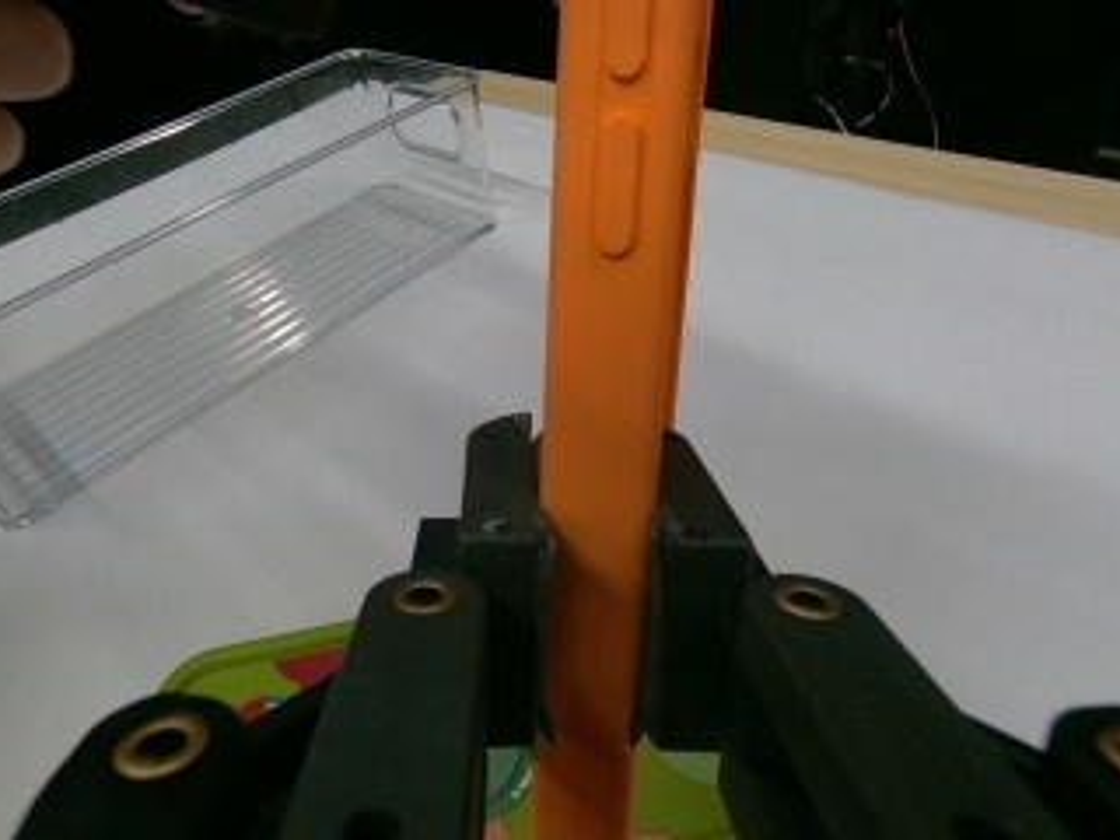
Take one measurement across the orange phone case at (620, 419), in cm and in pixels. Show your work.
Real span ~ 1.3 cm
Edges: (545, 416), (671, 422)
Apparent span = sqrt((671 - 545)**2 + (422 - 416)**2) = 126 px
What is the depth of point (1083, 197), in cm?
36.4
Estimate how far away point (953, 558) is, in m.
0.20
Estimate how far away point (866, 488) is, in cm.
22.7
